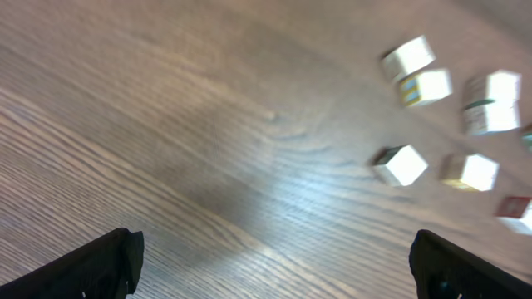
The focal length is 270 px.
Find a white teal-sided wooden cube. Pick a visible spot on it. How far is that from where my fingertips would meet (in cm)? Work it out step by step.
Where the fingertips would meet: at (263, 245), depth ≈ 9.5 cm
White teal-sided wooden cube: at (412, 56), depth ≈ 28.7 cm
Ahead = object depth - fingertip depth = 28.7 - 9.5 = 19.2 cm
Right of the fingertips ≈ 15.8 cm
Down from the fingertips ≈ -13.4 cm
Straight-line distance = sqrt(ahead^2 + right^2 + down^2) = sqrt(19.2^2 + 15.8^2 + (-13.4)^2) = 28.2 cm
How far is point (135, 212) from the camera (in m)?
0.263
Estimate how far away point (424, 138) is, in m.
0.315
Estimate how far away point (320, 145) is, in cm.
29.7
